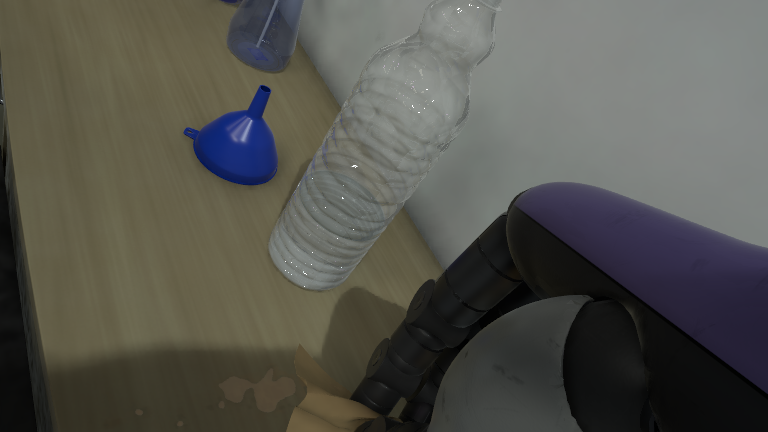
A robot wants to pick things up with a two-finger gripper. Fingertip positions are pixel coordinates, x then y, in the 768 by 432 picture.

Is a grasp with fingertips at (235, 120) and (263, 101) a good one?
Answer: Yes

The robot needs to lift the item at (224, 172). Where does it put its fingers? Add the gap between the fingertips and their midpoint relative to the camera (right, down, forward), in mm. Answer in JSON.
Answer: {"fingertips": [[227, 108], [279, 118]], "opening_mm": 55, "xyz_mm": [-130, -102, 484]}

